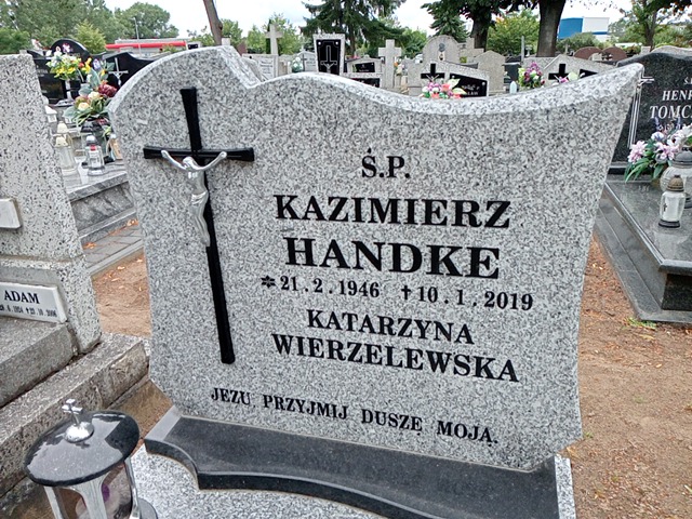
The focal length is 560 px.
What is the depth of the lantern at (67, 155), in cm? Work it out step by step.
Endpoints: (59, 134), (71, 175)
Actual size ≈ 31.0 cm
Apparent size = √((71 − 59)² + (175 − 134)²) = 43 px
Distance from the camera = focal length × actual size ÷ apparent size = 560 × 31.0 ÷ 43 = 403.7 cm
